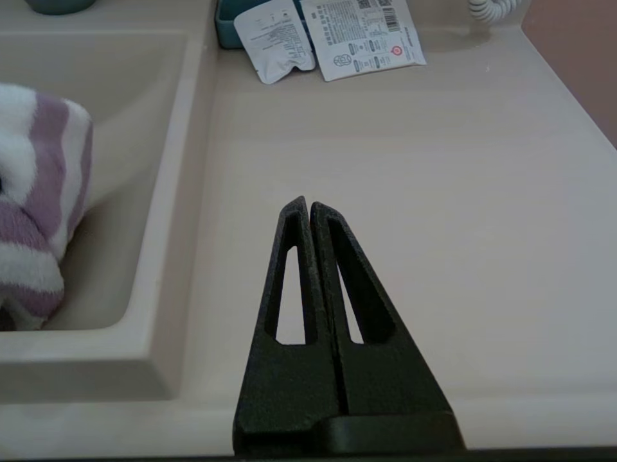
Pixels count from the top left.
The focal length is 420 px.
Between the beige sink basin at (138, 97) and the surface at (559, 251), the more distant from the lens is the beige sink basin at (138, 97).
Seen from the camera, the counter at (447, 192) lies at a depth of 35.3 centimeters.
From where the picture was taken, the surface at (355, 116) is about 40.8 centimeters away.
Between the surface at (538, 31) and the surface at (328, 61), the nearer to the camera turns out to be the surface at (328, 61).
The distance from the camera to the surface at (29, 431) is 22.6 centimeters.
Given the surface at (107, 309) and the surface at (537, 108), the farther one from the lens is the surface at (537, 108).
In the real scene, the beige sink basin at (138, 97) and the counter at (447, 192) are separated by 31.7 centimeters, point to point.
